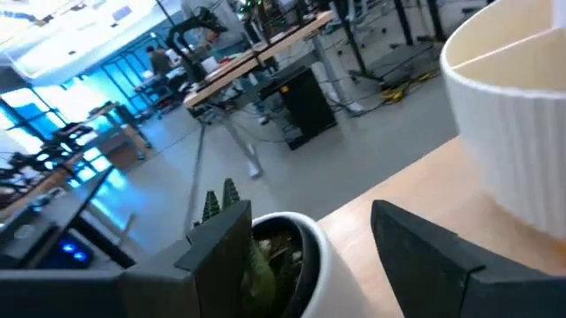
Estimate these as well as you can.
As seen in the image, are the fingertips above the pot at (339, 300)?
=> Yes.
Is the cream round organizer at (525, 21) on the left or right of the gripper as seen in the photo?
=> Right.
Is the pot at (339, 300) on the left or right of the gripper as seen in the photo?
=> Right.
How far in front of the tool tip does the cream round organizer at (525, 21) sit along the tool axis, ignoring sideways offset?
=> Around 0.075 m.
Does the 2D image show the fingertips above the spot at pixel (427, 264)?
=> Yes.
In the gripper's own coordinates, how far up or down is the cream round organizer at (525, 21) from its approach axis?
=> Up by 0.075 m.
